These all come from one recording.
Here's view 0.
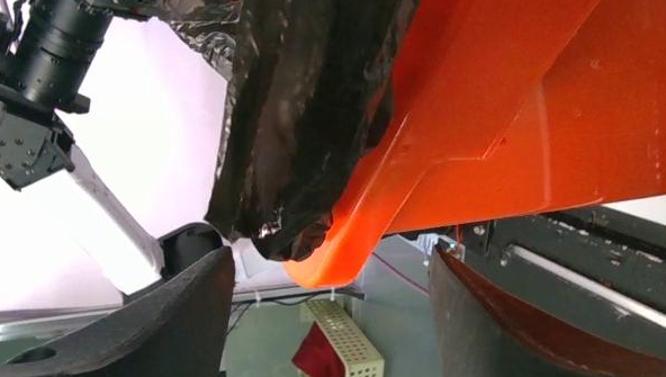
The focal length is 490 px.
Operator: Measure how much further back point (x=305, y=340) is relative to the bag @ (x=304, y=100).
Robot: 989 mm.
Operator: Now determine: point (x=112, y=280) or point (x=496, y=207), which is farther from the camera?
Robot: Point (x=112, y=280).
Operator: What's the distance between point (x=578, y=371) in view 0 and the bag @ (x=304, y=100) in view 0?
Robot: 69 mm.
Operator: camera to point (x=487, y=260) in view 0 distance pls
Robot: 650 mm.
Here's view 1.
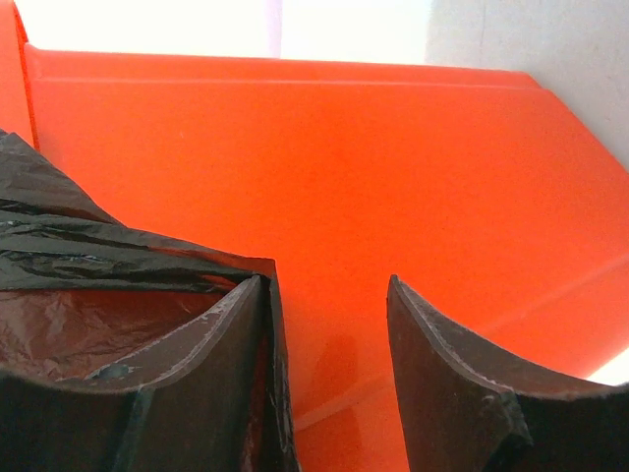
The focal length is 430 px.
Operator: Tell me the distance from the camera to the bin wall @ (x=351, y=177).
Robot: 206 mm.
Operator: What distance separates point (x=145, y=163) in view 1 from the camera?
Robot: 173 mm.
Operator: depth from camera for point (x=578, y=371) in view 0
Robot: 61 mm.
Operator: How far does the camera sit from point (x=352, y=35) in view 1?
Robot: 579 mm.
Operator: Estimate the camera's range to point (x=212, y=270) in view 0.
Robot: 121 mm.
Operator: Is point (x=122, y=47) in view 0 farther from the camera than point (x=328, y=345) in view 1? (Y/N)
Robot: Y.
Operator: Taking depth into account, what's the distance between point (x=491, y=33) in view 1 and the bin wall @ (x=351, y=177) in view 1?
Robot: 289 mm.
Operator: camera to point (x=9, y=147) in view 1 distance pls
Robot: 139 mm.
